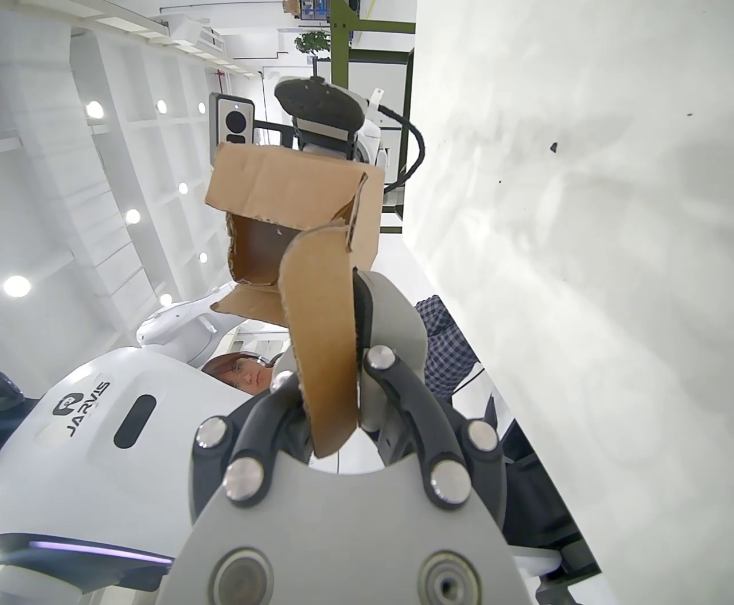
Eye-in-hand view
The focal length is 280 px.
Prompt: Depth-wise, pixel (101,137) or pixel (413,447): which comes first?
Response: The closer one is pixel (413,447).

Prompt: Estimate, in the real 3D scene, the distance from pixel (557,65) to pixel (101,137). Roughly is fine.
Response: Somewhere around 5504 millimeters.

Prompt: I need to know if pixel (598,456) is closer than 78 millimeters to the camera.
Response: no

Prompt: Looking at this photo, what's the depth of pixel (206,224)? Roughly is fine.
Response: It's about 5443 millimeters away.

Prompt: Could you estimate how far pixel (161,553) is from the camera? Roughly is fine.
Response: Close to 272 millimeters.

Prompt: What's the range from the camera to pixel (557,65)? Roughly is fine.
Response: Depth: 204 millimeters.

